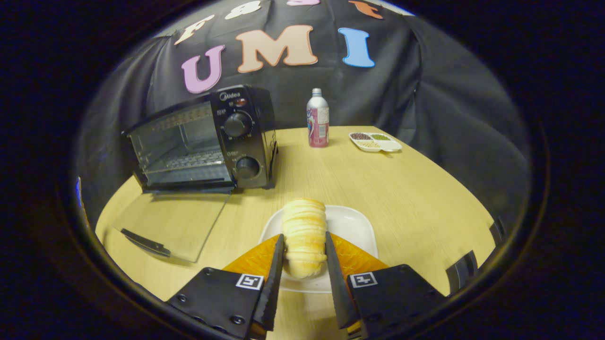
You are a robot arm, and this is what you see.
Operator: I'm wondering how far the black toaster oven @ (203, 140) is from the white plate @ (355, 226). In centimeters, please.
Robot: approximately 45.0 centimeters
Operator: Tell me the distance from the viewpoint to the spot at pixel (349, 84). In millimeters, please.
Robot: approximately 567 millimeters
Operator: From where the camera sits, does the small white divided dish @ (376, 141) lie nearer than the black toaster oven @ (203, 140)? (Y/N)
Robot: N
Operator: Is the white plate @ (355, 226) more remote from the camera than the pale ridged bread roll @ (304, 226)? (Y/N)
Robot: Y
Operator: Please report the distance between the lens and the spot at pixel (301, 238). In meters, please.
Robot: approximately 0.124 meters
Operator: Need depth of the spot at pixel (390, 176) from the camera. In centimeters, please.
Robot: approximately 30.4 centimeters
